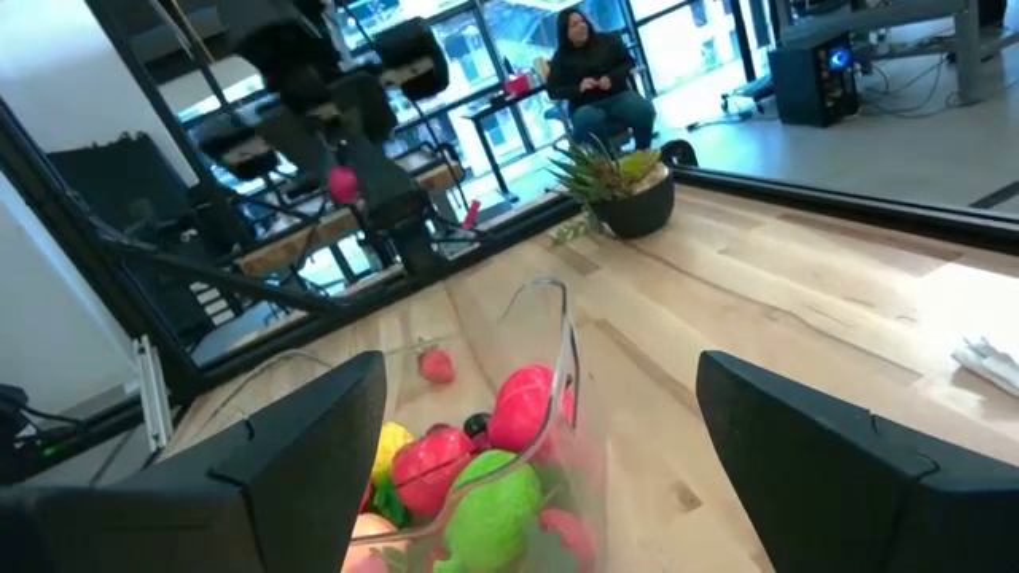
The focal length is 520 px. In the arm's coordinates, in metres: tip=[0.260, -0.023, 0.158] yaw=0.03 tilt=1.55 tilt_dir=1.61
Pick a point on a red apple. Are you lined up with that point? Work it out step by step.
Red apple: pixel (430, 460)
Going straight down, the gripper lands: below the picture
Offset right in the picture ≈ -0.108 m
Offset up in the picture ≈ 0.149 m
Picture right, in the arm's axes = (cos(yaw), sin(yaw)) = (cos(0.03), sin(0.03)) = (1.000, 0.030)
Picture up, in the arm's axes = (-sin(yaw), cos(yaw)) = (-0.030, 1.000)
Move = offset right × picture right + offset up × picture up = -0.108 × (1.000, 0.030) + 0.149 × (-0.030, 1.000) = (-0.112, 0.146) m
Target = tip + move = (0.260, -0.023) + (-0.112, 0.146) = (0.148, 0.123) m
Length of the move = √((-0.112)² + 0.146²) = 0.184 m
Lined up (within 0.02 m)? 0.184 ≥ 0.02, so no
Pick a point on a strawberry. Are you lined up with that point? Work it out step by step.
Strawberry: pixel (433, 358)
Going straight down, the gripper lands: below the picture
Offset right in the picture ≈ -0.147 m
Offset up in the picture ≈ 0.341 m
Picture right, in the arm's axes = (cos(yaw), sin(yaw)) = (cos(0.03), sin(0.03)) = (1.000, 0.030)
Picture up, in the arm's axes = (-sin(yaw), cos(yaw)) = (-0.030, 1.000)
Move = offset right × picture right + offset up × picture up = -0.147 × (1.000, 0.030) + 0.341 × (-0.030, 1.000) = (-0.157, 0.337) m
Target = tip + move = (0.260, -0.023) + (-0.157, 0.337) = (0.103, 0.314) m
Length of the move = √((-0.157)² + 0.337²) = 0.372 m
Lined up (within 0.02 m)? 0.372 ≥ 0.02, so no
